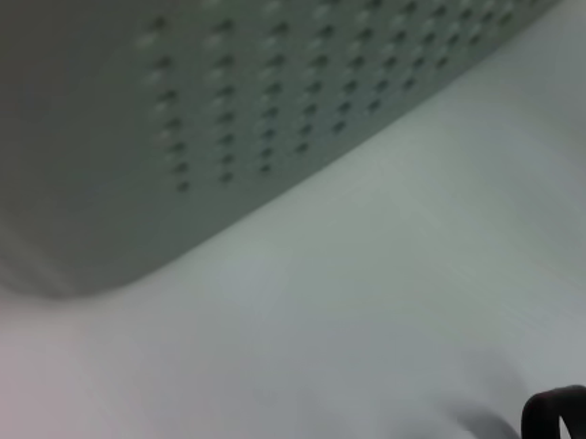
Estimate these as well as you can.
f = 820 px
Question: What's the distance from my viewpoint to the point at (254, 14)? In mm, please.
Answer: Somewhere near 124 millimeters.

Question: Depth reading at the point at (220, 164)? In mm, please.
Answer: It's roughly 172 millimeters from the lens.

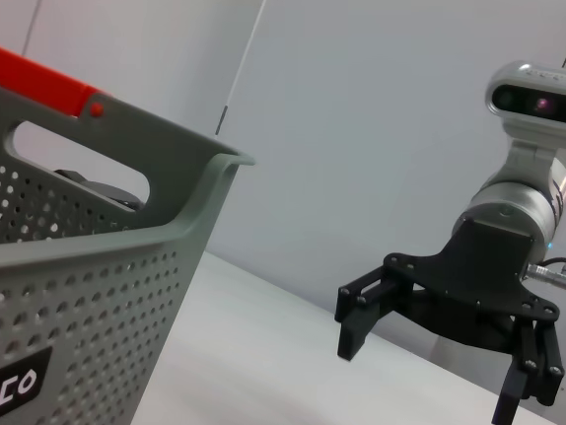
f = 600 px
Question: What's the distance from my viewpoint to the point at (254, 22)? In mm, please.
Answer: Somewhere near 831 millimeters.

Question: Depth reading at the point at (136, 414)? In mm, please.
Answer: It's roughly 408 millimeters from the lens.

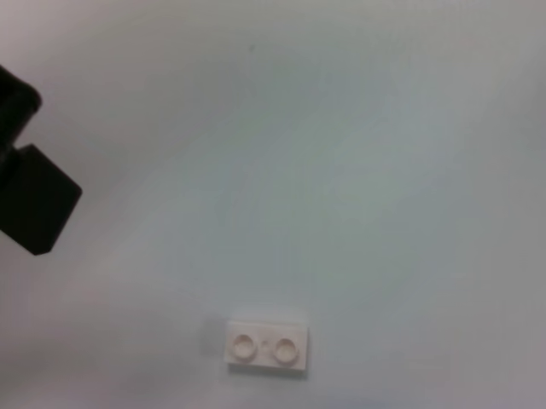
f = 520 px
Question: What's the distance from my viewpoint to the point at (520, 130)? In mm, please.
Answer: Somewhere near 203 millimeters.

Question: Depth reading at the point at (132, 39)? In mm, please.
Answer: It's roughly 223 millimeters from the lens.

